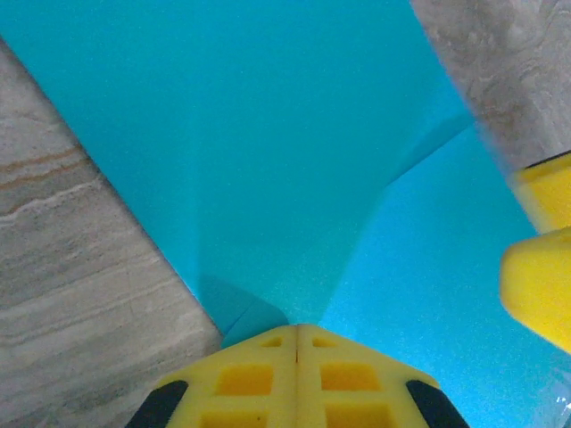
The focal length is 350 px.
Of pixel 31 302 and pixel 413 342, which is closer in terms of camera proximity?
pixel 31 302

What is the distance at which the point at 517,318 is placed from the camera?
0.244 feet

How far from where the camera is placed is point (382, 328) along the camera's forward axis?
0.11 metres

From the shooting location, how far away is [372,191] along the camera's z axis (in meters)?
0.10

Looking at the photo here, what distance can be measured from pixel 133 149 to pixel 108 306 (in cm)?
3.2

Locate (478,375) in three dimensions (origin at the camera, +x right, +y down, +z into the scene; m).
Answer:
(0.076, 0.065, 0.140)

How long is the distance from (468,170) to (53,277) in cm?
12.8

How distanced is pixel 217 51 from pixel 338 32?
0.04 m

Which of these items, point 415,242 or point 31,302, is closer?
point 31,302

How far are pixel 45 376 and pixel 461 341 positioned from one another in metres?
0.13

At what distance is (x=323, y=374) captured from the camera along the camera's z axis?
70 mm

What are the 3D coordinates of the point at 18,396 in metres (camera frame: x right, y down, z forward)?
(-0.050, 0.033, 0.064)

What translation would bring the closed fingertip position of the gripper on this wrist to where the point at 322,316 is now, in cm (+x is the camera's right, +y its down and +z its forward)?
(0.8, -0.7, 0.4)

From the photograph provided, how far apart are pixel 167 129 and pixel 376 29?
0.214ft

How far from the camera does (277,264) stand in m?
0.09

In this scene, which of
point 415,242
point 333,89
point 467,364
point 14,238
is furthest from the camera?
point 467,364

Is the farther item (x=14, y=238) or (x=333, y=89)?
(x=333, y=89)

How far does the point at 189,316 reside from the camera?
0.260ft

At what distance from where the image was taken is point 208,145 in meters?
0.08

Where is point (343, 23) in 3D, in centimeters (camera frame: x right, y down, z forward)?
(1.4, -5.0, 9.2)

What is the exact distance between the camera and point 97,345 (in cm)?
7.0

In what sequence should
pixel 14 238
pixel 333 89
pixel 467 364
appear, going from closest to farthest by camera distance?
1. pixel 14 238
2. pixel 333 89
3. pixel 467 364

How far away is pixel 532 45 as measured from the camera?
0.14 metres

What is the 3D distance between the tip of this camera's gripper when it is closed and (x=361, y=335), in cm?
2.4

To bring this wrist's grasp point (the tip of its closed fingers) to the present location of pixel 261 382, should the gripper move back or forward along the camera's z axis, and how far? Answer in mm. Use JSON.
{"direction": "back", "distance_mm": 21}

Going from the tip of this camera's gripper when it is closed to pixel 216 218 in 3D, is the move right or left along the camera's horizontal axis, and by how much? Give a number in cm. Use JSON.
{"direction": "left", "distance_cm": 1.8}

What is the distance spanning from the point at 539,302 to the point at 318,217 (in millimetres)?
51
